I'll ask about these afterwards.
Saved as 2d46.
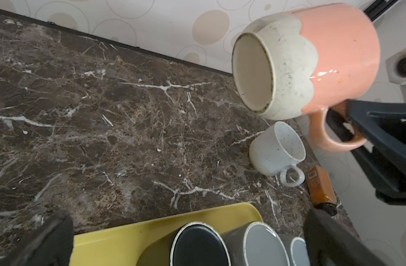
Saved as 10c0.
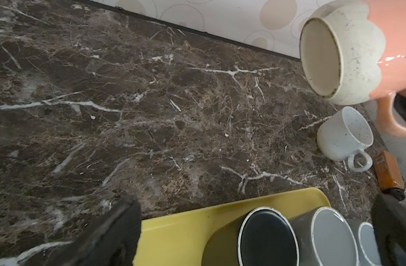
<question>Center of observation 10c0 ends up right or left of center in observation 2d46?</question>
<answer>left</answer>
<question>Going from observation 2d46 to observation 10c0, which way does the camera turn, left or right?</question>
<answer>left</answer>
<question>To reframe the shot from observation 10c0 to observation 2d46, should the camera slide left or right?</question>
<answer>right</answer>
